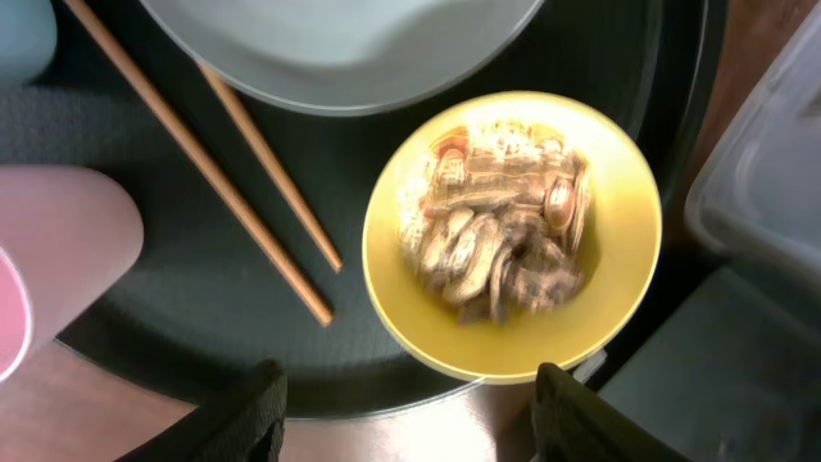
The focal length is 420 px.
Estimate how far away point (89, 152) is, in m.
0.199
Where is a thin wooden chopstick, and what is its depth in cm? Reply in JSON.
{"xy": [104, 39], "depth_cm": 18.1}
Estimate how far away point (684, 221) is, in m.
0.214
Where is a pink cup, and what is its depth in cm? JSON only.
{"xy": [69, 216], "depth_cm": 15.9}
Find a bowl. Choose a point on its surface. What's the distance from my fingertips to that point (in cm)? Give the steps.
Where the fingertips would meet: pixel (406, 383), depth ≈ 9.5 cm
Bowl: pixel (485, 352), depth ≈ 19.4 cm
Forward = object depth − fingertip depth = 19.4 − 9.5 = 9.9 cm
Right of the fingertips ≈ 3.7 cm
Down from the fingertips ≈ 2.2 cm
Total distance = √(forward² + right² + down²) = √(9.9² + 3.7² + 2.2²) = 10.8 cm
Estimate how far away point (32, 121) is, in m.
0.195
